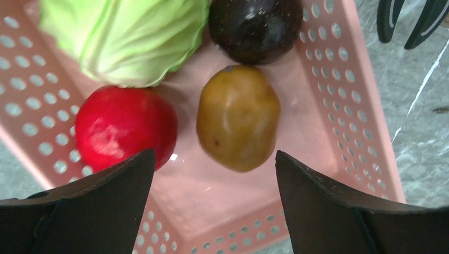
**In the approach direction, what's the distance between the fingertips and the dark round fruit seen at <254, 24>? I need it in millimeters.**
57

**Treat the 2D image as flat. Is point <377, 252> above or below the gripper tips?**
below

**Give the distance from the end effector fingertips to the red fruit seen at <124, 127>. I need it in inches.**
2.4

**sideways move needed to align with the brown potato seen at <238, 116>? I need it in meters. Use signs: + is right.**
0.016

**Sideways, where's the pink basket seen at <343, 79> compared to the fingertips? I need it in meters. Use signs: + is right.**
0.085

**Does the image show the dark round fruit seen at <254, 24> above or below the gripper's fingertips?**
above

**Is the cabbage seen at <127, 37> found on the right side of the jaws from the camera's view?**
no

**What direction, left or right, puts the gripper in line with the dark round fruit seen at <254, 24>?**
right

